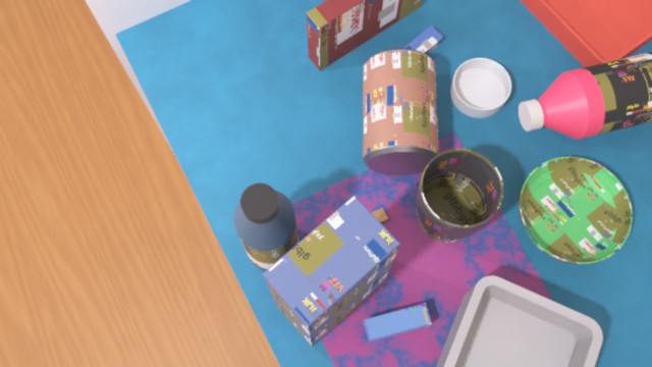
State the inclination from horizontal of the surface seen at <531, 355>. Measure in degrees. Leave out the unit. 0
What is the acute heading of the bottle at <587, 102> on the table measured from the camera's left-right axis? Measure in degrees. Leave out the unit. 14
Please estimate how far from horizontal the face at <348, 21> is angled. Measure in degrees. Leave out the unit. 90
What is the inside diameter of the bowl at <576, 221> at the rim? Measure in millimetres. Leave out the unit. 107
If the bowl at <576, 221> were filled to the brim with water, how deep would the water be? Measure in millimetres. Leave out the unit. 22
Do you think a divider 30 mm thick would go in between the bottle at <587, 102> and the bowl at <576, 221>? No.
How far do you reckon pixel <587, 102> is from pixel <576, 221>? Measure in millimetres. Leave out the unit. 119
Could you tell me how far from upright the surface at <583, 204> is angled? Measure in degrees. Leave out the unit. 90
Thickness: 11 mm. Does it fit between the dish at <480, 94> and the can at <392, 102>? Yes.
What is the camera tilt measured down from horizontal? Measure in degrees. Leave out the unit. 71
